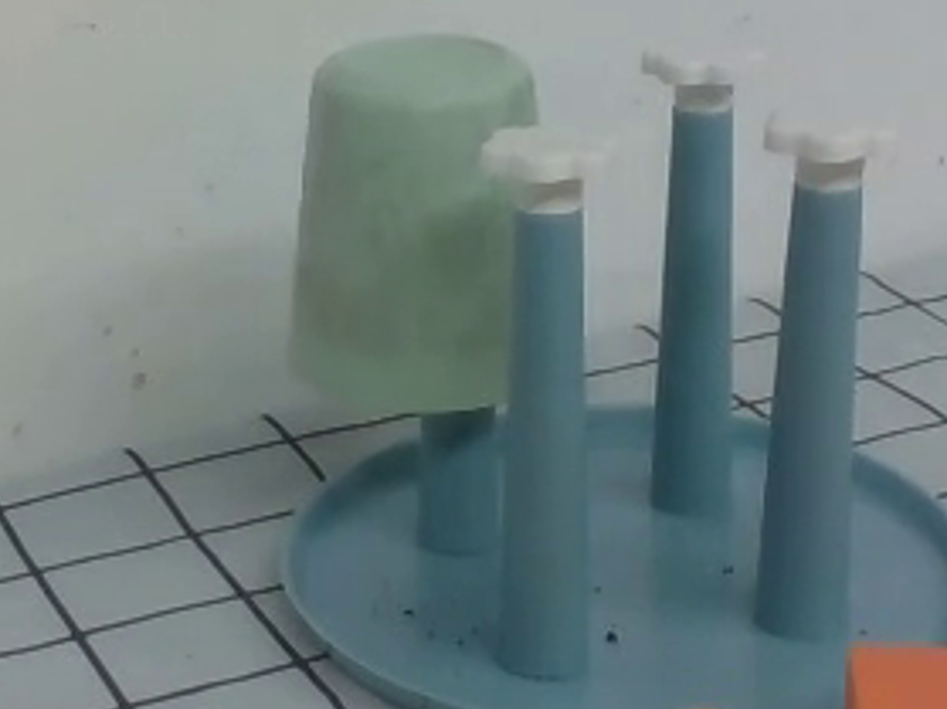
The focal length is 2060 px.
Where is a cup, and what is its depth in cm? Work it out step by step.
Position in the image: (405, 256)
Edge pixels: (392, 412), (431, 34)
Size in the image = sqrt((431 - 392)^2 + (412 - 34)^2) = 380 px
Physical size ≈ 10.4 cm
Distance = focal length * physical size / size in the image = 2060 * 10.4 / 380 = 56.4 cm
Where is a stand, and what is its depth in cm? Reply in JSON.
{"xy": [914, 568], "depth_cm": 56.8}
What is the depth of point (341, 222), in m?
0.547
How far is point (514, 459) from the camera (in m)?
0.504
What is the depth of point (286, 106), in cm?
64.0
